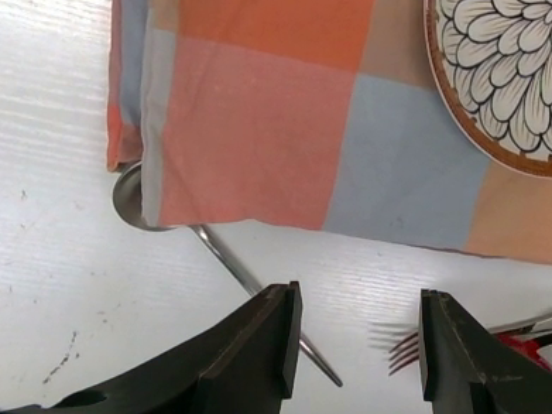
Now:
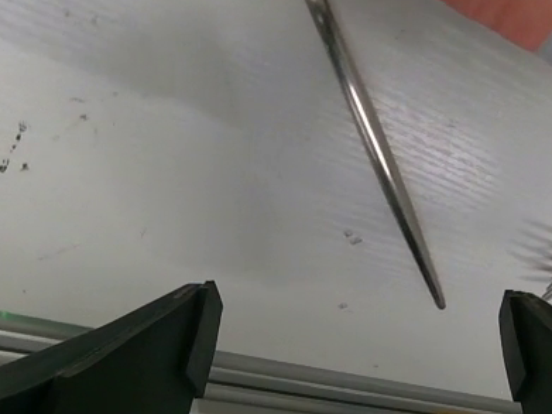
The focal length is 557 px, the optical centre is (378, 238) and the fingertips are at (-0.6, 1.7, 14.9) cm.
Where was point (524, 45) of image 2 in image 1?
[313, 229]
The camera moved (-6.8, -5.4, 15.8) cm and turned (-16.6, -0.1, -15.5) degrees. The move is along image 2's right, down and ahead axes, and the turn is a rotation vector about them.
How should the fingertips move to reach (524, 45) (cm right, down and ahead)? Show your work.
Match in image 1: (313, 229)
Lens distortion: small
Corrected for the turn = (313, 229) rotated by (16.6, 0.1, 15.5) degrees = (338, 46)
Disparity in x = 338 - 524 = -186 px
Pixels from centre = 338 - 378 = -40 px
Depth = (focal length * move right - pixels from centre * move ahead) / disparity = (557 * (-6.8) - (-40) * 15.8) / (-186) = (-3787.6 - (-632)) / (-186) = -3155.6 / (-186) = 17.0 cm
Right of the camera = (x - centre x) * depth / focal length = (524 - 378) * 17.0 / 557 = 4.5 cm
Down from the camera = (y - centre y) * depth / focal length = (45 - 238) * 17.0 / 557 = -5.9 cm
From the fingertips = (right, down, depth) - fingertips = (4.5, -5.9, 17.0) - (-0.6, 1.7, 14.9) = (5.1, -7.6, 2.1) cm
Between the fingers? no
